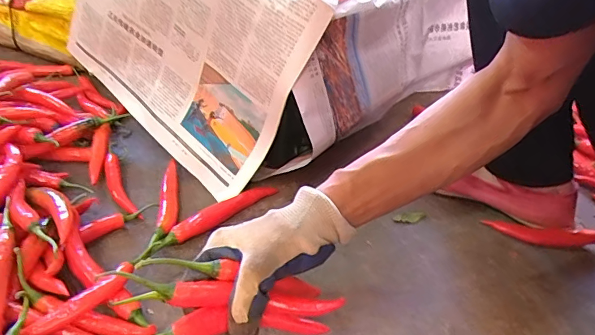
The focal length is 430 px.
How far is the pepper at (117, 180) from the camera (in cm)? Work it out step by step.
Edge pixels: (107, 152), (131, 214)
Real span ≈ 8.1 cm
Apparent span = √((131 - 107)² + (214 - 152)²) = 66 px
Distance = focal length · real span / apparent span = 430 · 8.1 / 66 = 52.8 cm
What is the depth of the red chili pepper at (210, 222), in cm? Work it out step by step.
Edge pixels: (132, 262), (278, 190)
Real span ≈ 18.5 cm
Apparent span = √((278 - 132)² + (262 - 190)²) = 163 px
Distance = focal length · real span / apparent span = 430 · 18.5 / 163 = 48.8 cm
